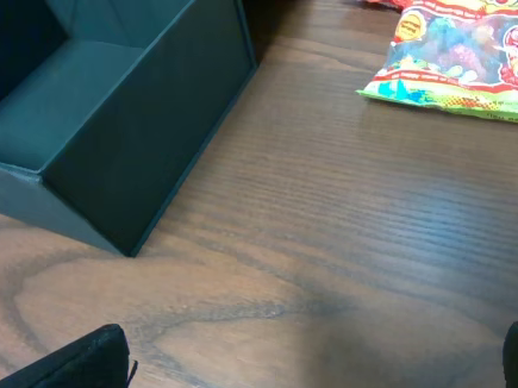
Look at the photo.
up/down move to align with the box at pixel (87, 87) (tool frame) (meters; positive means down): -0.035
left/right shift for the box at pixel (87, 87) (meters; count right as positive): -0.179
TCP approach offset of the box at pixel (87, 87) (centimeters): 24.7
